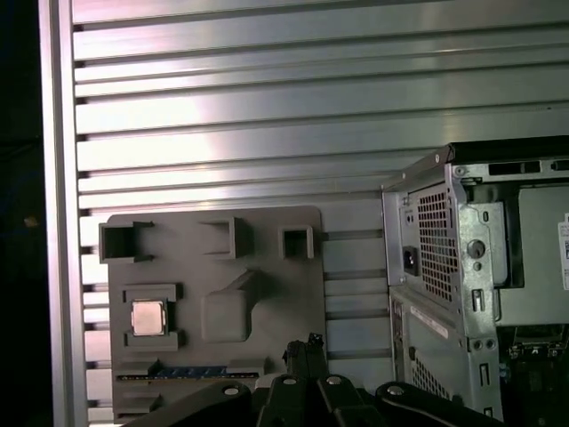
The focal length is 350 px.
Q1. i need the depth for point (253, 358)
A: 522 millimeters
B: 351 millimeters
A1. B: 351 millimeters

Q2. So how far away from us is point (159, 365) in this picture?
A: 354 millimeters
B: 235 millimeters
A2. A: 354 millimeters

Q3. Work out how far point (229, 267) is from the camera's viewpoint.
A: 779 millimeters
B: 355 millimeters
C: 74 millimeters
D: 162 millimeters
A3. B: 355 millimeters

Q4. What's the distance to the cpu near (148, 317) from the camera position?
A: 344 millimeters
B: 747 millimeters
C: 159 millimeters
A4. A: 344 millimeters

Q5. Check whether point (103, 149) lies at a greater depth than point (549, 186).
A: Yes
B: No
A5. A: Yes

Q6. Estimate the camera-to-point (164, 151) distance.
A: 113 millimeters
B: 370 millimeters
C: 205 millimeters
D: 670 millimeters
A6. B: 370 millimeters

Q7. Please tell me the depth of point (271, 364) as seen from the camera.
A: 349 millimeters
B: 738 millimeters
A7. A: 349 millimeters

